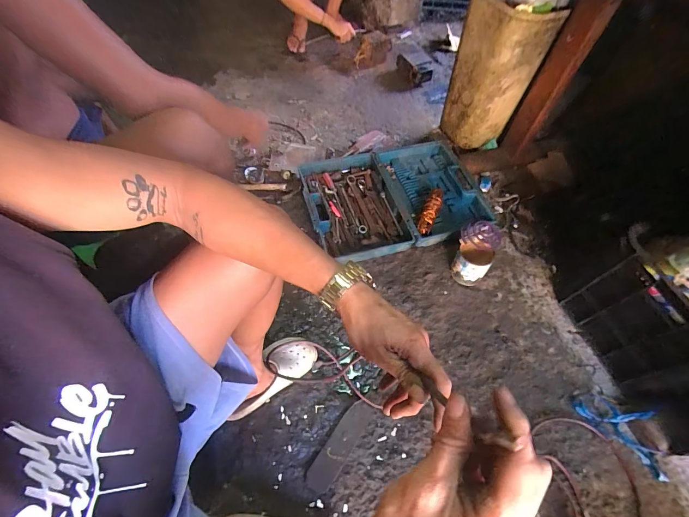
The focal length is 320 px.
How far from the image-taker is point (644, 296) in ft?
2.49

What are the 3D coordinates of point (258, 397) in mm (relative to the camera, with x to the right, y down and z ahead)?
(-192, 312, 722)

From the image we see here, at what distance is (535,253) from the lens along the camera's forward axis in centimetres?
106.1

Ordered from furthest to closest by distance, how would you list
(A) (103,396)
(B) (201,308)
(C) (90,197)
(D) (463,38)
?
(D) (463,38) → (B) (201,308) → (A) (103,396) → (C) (90,197)

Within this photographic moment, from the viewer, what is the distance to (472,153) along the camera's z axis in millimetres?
1255

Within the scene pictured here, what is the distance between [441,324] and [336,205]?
1.680 feet

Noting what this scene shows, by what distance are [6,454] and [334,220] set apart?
0.92 m

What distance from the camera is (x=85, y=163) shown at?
276 mm

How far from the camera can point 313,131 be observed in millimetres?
1348

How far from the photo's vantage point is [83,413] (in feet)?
0.96

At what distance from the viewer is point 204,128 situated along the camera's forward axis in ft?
1.92

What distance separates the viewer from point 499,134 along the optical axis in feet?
4.17

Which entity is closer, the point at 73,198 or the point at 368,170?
the point at 73,198

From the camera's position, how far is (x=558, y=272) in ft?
3.30

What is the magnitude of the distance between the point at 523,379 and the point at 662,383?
290 millimetres

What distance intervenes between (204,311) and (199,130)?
1.148 ft

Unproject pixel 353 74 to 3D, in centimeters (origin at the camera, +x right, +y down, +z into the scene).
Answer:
(4.7, -95.3, 167.4)

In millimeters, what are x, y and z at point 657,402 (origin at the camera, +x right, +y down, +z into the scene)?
(750, 344, 772)

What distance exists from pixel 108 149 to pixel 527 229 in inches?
46.00

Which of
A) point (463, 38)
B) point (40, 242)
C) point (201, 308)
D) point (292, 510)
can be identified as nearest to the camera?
point (40, 242)

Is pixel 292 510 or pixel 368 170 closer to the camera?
pixel 292 510

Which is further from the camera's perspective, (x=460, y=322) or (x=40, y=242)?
(x=460, y=322)

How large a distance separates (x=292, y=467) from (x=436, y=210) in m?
0.82
